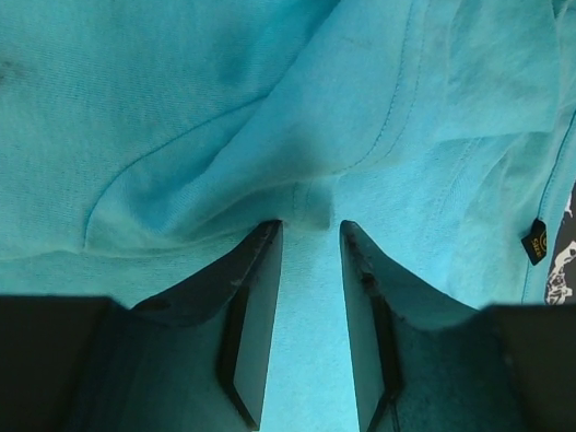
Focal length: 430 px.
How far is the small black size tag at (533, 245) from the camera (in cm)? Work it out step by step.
Real size: about 2.2 cm
Edge pixels: (533, 222), (533, 265)
Size in the image = 265 - 222 = 43 px
Distance = focal length * real size / size in the image = 430 * 2.2 / 43 = 22.0 cm
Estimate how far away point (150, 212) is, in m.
0.118
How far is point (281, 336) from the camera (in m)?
0.167
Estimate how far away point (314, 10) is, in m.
0.129
